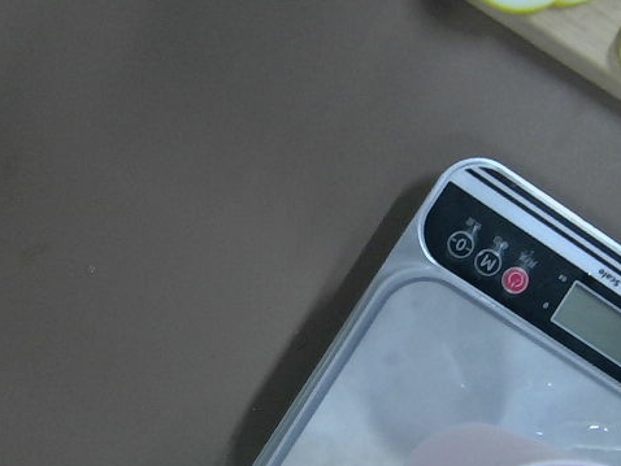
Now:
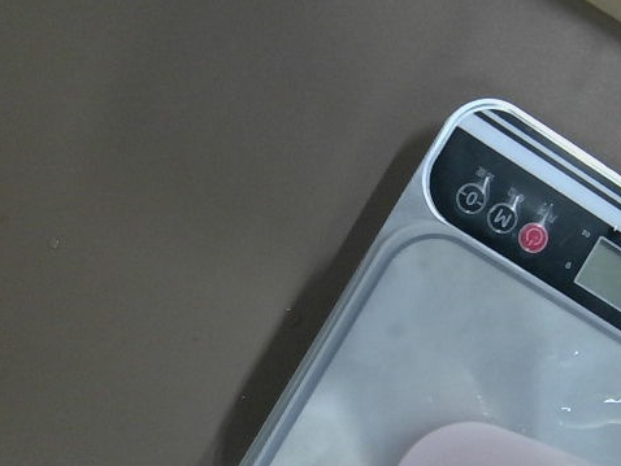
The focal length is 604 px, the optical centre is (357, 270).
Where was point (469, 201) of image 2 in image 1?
[459, 247]
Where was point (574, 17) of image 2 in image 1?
[561, 82]
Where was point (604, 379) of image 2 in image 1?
[573, 408]
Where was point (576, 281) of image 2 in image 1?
[552, 319]
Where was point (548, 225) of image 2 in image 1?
[529, 269]
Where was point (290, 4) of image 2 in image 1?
[308, 66]
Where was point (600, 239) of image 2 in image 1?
[575, 283]
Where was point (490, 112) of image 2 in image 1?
[480, 169]
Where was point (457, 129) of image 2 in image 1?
[450, 183]
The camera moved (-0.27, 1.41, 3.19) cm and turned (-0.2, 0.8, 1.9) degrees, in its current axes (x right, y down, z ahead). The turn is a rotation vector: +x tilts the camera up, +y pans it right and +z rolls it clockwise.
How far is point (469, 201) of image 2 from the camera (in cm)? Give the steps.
Same point in image 1: (459, 247)
Lens distortion: small
Without the rotation = (459, 247) rotated by (0.2, -0.8, -1.9) degrees = (450, 242)
Shift in y = 242 - 201 = 41 px
Pixels from centre = 242 - 270 = -28 px
Depth = (focal length * move down - pixels from centre * move ahead) / shift = (604 * 1.41 - (-28) * 3.19) / 41 = (851.64 - (-89.32)) / 41 = 940.96 / 41 = 23.0 cm
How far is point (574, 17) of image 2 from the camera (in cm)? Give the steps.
Same point in image 1: (561, 82)
Lens distortion: small
Without the rotation = (561, 82) rotated by (0.2, -0.8, -1.9) degrees = (546, 74)
Shift in y = 74 - 17 = 57 px
Pixels from centre = 74 - 270 = -196 px
Depth = (focal length * move down - pixels from centre * move ahead) / shift = (604 * 1.41 - (-196) * 3.19) / 57 = (851.64 - (-625.24)) / 57 = 1476.88 / 57 = 25.9 cm
